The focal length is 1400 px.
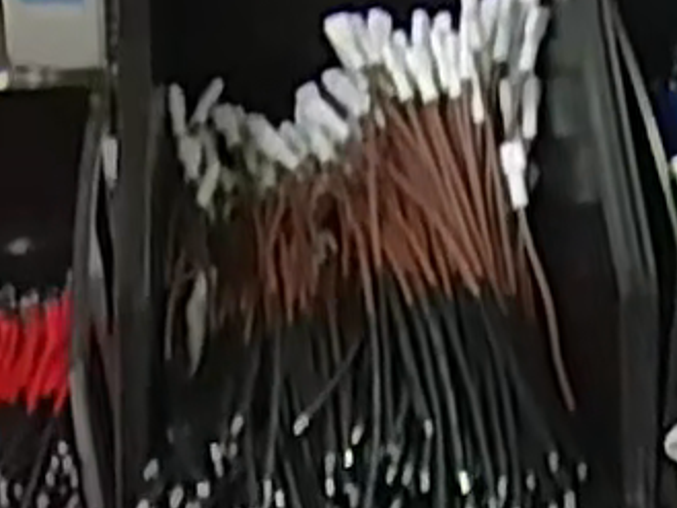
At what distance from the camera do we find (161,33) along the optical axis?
566mm

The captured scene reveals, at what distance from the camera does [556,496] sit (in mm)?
395

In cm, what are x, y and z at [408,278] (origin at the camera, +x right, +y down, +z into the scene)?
(2.3, 0.8, 45.7)

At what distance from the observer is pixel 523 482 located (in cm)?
40.3

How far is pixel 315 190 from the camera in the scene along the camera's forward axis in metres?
0.51

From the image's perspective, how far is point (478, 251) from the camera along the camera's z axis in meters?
0.48

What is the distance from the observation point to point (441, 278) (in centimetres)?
46.1

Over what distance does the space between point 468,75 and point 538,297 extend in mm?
85

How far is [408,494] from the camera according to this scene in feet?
1.29

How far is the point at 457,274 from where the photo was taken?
1.533 feet

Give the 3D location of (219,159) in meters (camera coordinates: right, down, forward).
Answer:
(-0.046, -0.036, 0.542)

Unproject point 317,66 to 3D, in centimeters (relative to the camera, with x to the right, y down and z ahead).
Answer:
(-0.8, -7.2, 55.4)

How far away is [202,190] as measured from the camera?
1.750 ft
